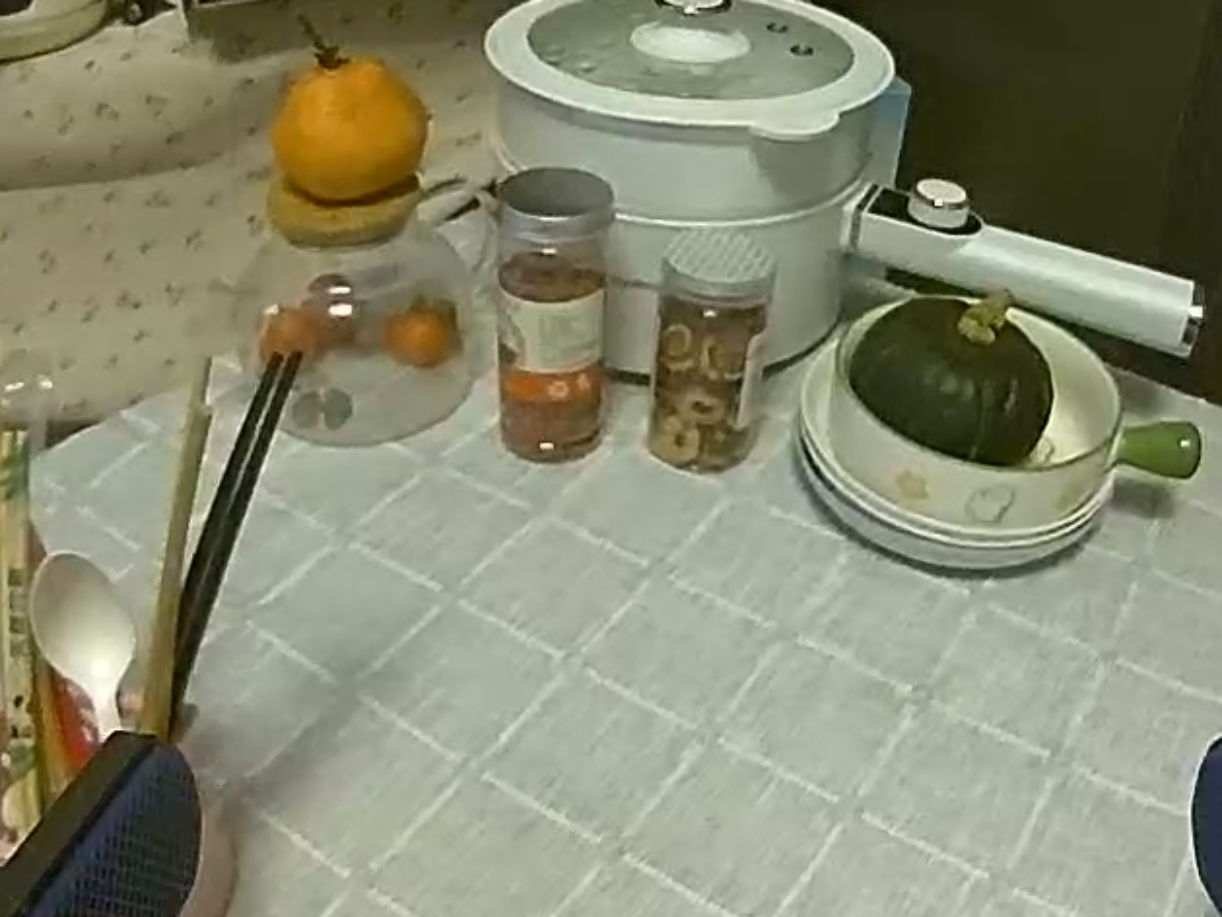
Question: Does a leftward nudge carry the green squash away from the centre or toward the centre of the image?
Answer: toward the centre

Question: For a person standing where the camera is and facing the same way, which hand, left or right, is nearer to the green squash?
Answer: right

